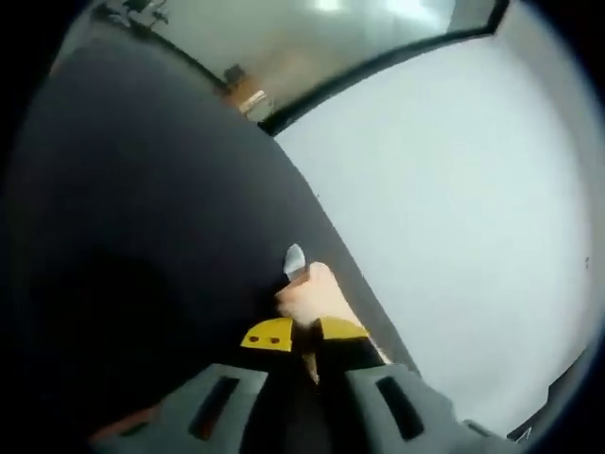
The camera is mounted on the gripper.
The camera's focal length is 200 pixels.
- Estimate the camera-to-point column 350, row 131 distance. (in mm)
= 636
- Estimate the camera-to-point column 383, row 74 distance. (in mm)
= 570
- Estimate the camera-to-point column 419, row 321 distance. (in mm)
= 610
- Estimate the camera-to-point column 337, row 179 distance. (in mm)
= 665
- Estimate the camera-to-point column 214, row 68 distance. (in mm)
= 345
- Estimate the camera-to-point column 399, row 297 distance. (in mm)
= 630
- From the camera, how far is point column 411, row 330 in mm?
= 620
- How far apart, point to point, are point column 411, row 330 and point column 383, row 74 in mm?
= 999
